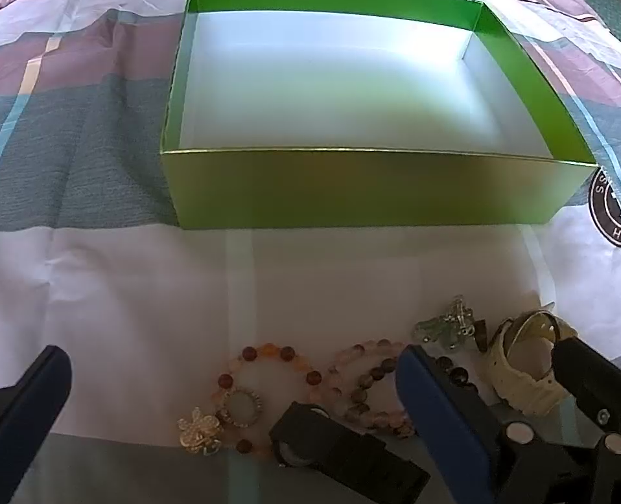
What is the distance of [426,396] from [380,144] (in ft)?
0.72

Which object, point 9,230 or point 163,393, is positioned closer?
point 163,393

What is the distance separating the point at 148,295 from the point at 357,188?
0.13 metres

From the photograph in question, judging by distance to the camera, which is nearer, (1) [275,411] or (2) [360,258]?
(1) [275,411]

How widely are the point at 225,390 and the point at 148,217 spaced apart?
0.12m

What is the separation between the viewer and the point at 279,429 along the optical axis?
0.556 ft

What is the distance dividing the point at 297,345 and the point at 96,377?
0.358ft

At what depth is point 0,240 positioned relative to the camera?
8.10 inches

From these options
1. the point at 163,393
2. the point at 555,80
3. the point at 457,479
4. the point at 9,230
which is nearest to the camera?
the point at 457,479

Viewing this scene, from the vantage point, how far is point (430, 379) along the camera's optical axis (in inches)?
3.83

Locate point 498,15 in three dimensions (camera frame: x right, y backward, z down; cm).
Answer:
(28.4, -44.8, -32.1)

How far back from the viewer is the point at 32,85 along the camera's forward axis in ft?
0.91

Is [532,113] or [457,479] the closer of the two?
[457,479]

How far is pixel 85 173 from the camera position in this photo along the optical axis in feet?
0.79

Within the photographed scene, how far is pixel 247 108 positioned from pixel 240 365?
189 millimetres

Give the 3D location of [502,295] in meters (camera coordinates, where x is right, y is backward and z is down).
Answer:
(0.127, -0.239, 0.029)

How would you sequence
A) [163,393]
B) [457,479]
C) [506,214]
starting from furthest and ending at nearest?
[506,214]
[163,393]
[457,479]

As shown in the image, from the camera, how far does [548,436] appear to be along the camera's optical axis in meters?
0.20

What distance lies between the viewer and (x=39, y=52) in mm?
300

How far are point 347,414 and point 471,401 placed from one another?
0.388 feet

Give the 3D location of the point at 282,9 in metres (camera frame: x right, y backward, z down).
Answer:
(-0.016, -0.296, -0.206)

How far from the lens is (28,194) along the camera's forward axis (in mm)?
226

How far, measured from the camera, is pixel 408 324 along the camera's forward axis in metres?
0.22
